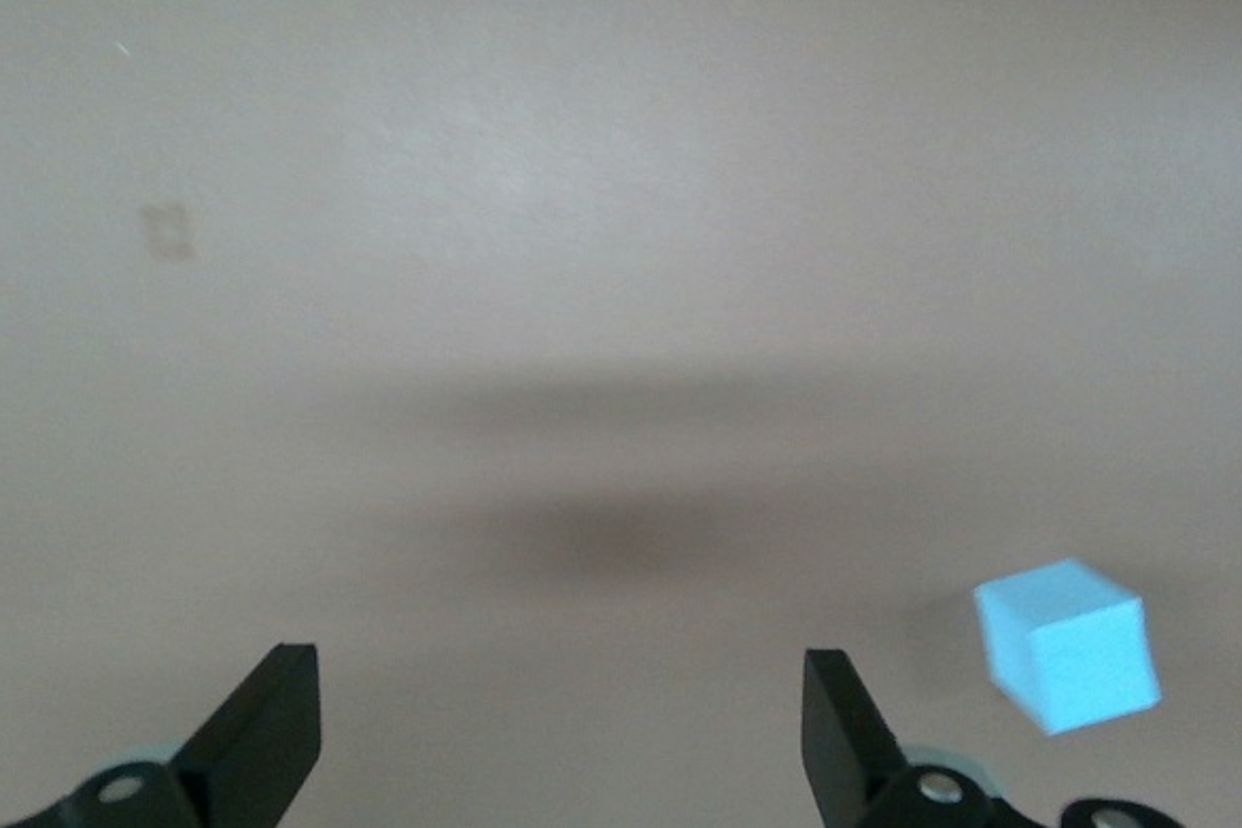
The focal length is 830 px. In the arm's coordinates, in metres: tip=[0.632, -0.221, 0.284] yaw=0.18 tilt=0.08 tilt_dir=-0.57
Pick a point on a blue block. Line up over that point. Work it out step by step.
Blue block: at (1064, 635)
Where the gripper would land: (567, 394)
Gap right in the picture ≈ 0.260 m
Gap up in the picture ≈ -0.131 m
Picture right, in the arm's axes = (cos(yaw), sin(yaw)) = (cos(0.18), sin(0.18)) = (0.984, 0.179)
Picture up, in the arm's axes = (-sin(yaw), cos(yaw)) = (-0.179, 0.984)
Move = gap right × picture right + gap up × picture up = 0.260 × (0.984, 0.179) + (-0.131) × (-0.179, 0.984) = (0.279, -0.082) m
New position = tip + move = (0.632, -0.221) + (0.279, -0.082) = (0.911, -0.303) m
Length of the move = √(0.279² + (-0.082)²) = 0.291 m
Lined up already (within 0.02 m)? 0.291 ≥ 0.02, so no
